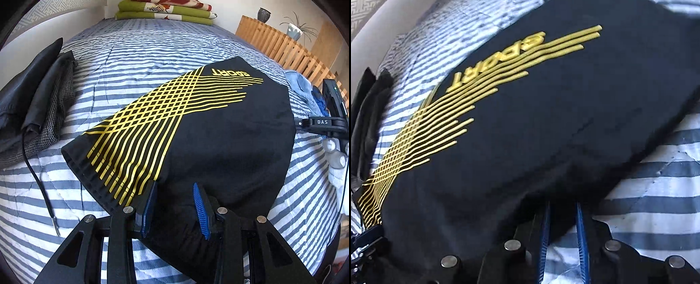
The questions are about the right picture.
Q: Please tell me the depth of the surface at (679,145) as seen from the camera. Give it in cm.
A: About 10.4 centimeters.
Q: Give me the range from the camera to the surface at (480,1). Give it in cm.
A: About 38.3 centimeters.
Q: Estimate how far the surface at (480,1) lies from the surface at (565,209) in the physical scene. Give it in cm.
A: About 45.6 centimeters.
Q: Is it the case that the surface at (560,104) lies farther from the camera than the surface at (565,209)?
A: Yes.
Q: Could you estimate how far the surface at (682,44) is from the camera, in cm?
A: About 12.2 centimeters.
